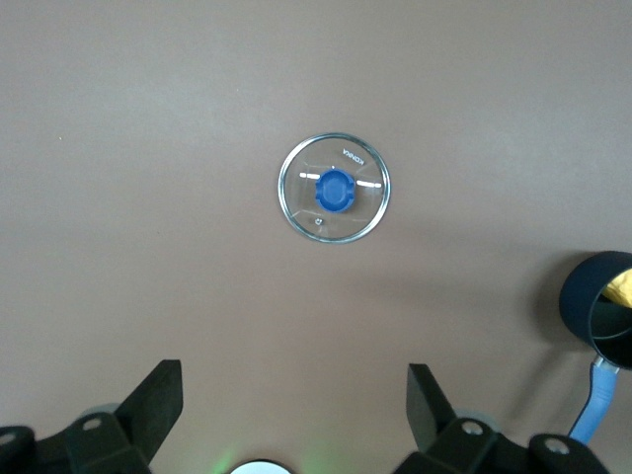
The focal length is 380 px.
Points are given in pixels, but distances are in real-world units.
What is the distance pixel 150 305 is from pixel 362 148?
43.6 cm

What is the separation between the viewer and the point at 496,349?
0.648 metres

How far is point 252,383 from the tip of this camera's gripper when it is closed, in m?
0.548

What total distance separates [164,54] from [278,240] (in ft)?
1.072

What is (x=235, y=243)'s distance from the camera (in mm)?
620

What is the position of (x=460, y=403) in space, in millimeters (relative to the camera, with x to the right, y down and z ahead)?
(249, 285, 669)

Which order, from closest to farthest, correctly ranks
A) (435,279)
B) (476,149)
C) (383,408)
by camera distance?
(476,149) < (435,279) < (383,408)

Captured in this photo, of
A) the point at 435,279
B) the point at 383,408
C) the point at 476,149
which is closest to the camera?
the point at 476,149

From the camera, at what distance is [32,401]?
2.243 feet

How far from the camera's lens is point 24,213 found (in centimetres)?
61.6

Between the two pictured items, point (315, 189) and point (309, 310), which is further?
point (309, 310)

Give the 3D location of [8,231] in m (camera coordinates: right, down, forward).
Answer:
(-0.510, -0.016, 0.622)

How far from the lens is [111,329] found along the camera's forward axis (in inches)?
25.74

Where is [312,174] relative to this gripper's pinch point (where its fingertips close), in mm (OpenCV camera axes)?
(0, -166, 431)

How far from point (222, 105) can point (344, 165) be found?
0.206 m

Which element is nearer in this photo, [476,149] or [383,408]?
[476,149]

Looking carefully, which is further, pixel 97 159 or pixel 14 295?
pixel 14 295

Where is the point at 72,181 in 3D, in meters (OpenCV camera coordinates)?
(-0.393, -0.096, 0.605)

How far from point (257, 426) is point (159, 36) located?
0.660 meters

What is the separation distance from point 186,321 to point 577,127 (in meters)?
0.695

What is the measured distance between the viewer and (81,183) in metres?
0.605

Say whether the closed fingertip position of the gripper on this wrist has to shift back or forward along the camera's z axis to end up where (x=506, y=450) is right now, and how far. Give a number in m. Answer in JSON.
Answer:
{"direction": "back", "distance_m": 0.062}

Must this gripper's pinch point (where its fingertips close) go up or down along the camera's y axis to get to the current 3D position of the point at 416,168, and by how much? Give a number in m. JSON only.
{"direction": "up", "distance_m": 0.175}

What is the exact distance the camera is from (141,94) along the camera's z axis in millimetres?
577

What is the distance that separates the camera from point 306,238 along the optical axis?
2.023 feet

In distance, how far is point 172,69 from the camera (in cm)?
57.0

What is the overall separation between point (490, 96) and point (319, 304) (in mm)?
418
